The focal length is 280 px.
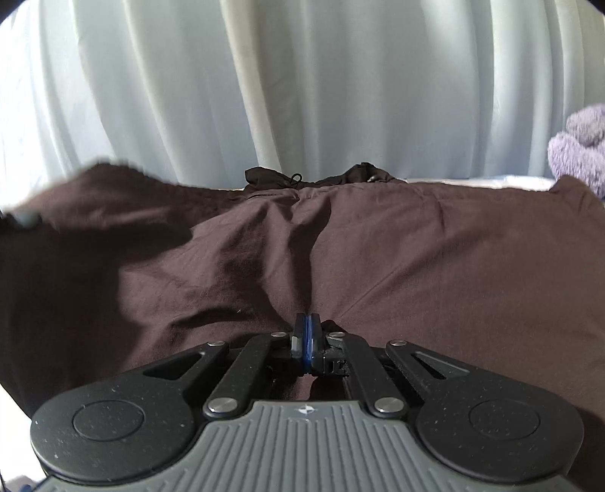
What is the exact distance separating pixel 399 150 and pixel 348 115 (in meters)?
0.129

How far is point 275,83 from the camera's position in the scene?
45.0cm

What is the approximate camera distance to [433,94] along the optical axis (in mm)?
441

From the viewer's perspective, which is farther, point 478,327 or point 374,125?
point 374,125

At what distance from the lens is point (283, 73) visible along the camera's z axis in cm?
43.7

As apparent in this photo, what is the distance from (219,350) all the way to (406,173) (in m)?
0.566

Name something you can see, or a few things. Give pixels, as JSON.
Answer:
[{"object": "brown garment", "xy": [378, 265]}]

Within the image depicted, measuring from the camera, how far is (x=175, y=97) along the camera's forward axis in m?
0.469

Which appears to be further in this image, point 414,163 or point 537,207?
point 414,163

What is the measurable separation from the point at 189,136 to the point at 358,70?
1.223ft

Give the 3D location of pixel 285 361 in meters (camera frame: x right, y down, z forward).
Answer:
(-0.008, 0.035, 0.091)

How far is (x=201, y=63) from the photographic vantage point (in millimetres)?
423

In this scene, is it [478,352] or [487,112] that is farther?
[487,112]

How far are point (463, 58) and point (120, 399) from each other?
0.624 meters

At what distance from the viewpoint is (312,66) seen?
0.428 metres

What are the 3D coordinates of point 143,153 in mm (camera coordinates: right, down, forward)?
(-407, -254, 567)

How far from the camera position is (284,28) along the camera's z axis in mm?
378

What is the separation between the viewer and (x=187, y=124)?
1.682ft
